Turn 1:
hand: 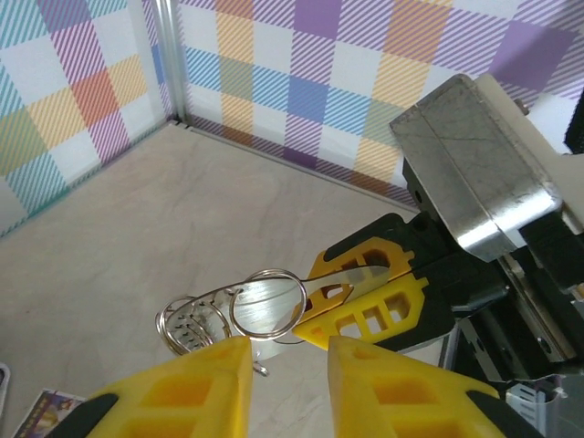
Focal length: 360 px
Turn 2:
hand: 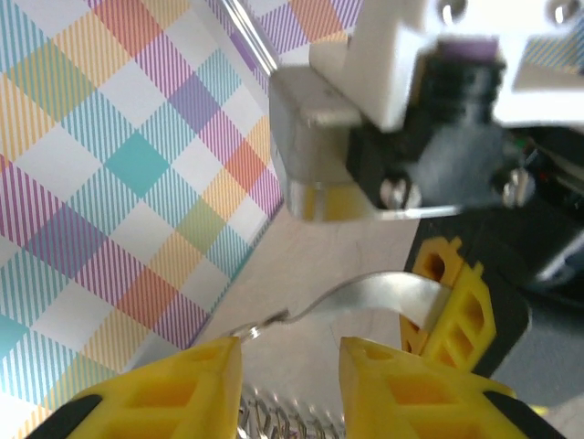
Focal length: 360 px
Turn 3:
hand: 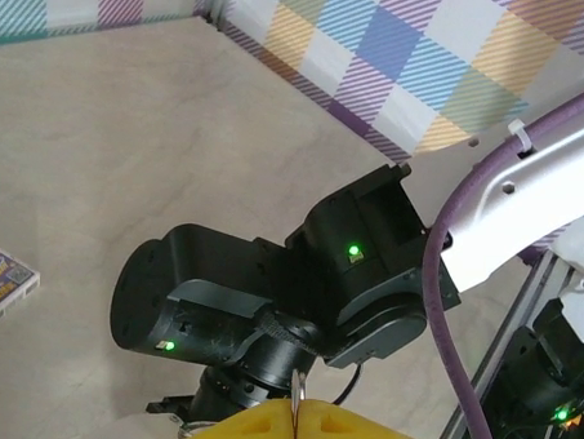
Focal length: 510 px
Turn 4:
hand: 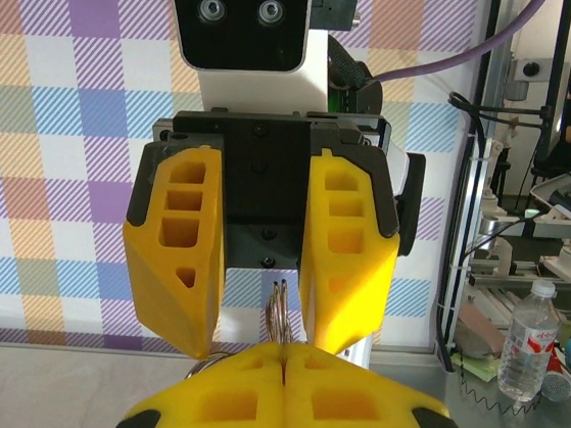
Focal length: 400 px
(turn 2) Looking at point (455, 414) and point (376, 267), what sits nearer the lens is point (455, 414).
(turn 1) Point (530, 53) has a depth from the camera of 21 in.
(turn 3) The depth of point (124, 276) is 11 in.
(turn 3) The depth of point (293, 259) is 11 in.
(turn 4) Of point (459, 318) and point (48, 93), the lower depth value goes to point (48, 93).
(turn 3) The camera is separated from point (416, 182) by 10 in.
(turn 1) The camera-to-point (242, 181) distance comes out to 29 in.
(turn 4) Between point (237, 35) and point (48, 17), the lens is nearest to point (237, 35).
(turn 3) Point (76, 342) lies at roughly 16 in from the camera.
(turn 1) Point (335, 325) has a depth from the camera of 6 in.
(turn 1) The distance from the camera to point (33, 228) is 25 in.
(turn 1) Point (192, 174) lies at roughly 30 in from the camera.
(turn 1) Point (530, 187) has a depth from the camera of 3 in.
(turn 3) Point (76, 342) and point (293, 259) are 9 in apart.
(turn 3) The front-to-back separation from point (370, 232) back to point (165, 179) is 13 in.
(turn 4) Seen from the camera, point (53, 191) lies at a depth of 31 in.
